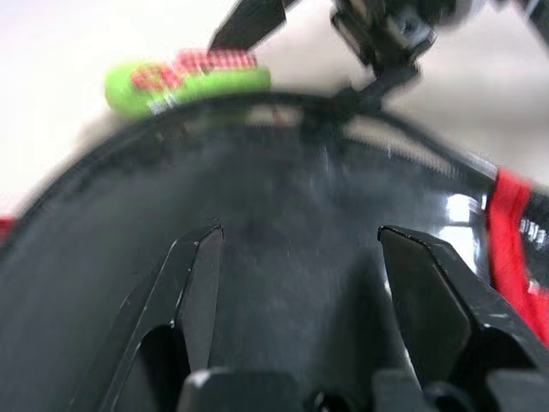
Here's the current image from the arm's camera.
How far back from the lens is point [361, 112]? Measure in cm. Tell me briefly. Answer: 15.4 centimetres or so.
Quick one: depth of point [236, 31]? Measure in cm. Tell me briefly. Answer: Around 17.7 centimetres.
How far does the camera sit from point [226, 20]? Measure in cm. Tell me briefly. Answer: I'd say 17.6 centimetres.
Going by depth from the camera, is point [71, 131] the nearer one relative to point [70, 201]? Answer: no
